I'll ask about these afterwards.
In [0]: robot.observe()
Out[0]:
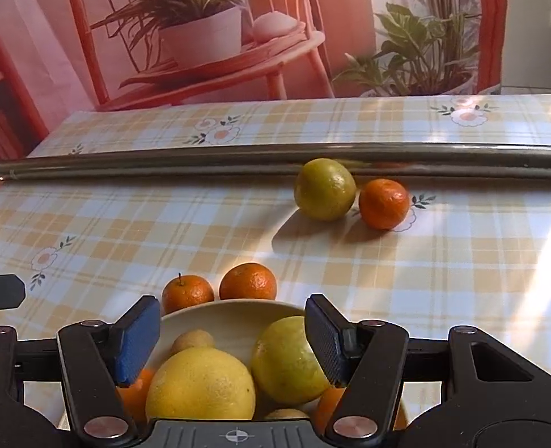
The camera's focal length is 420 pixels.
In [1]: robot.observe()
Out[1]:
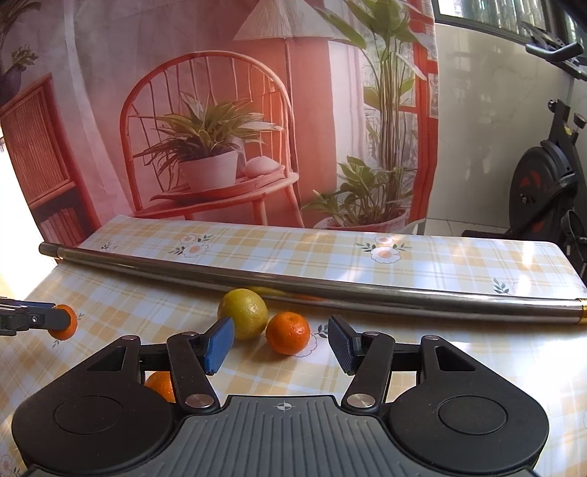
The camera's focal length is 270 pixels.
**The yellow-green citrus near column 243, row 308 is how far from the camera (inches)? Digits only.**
9.2

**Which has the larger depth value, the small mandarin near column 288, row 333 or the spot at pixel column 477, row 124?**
spot at pixel column 477, row 124

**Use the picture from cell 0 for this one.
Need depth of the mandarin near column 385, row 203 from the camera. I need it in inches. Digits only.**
11.6

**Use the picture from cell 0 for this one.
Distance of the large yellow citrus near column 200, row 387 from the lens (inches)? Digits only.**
7.4

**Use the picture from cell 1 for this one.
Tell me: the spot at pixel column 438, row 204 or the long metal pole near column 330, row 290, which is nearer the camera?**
long metal pole near column 330, row 290

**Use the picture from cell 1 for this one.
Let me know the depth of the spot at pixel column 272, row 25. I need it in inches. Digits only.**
17.4

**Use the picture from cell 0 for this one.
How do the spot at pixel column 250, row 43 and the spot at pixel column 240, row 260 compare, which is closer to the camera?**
spot at pixel column 240, row 260

